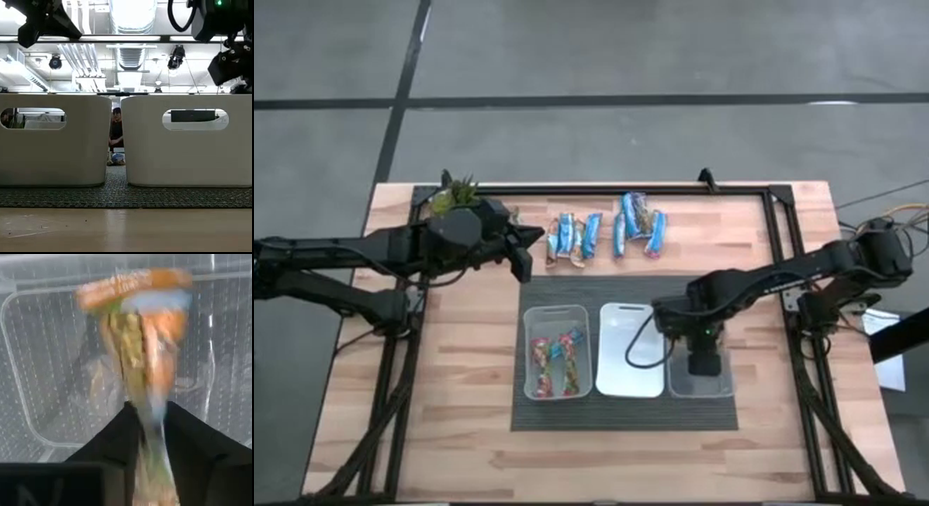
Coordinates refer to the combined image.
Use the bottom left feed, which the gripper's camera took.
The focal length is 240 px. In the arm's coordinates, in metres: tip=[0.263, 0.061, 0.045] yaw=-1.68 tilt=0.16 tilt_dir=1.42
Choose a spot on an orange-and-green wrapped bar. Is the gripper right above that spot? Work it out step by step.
Orange-and-green wrapped bar: pixel (141, 338)
Going straight down, the gripper lands at: (155, 413)
Gap right in the image ~ -0.008 m
Gap up in the image ~ 0.033 m
Image right, in the arm's axes = (cos(yaw), sin(yaw)) = (cos(-1.68), sin(-1.68)) = (-0.109, -0.994)
Image up, in the arm's axes = (-sin(yaw), cos(yaw)) = (0.994, -0.109)
Move = gap right * image right + gap up * image up = -0.008 * (-0.109, -0.994) + 0.033 * (0.994, -0.109) = (0.034, 0.004) m
Goal = tip + move = (0.263, 0.061) + (0.034, 0.004) = (0.297, 0.065) m
Distance to move = sqrt(0.034**2 + 0.004**2) = 0.034 m
Lined up (within 0.02 m)? 0.034 >= 0.02, so no
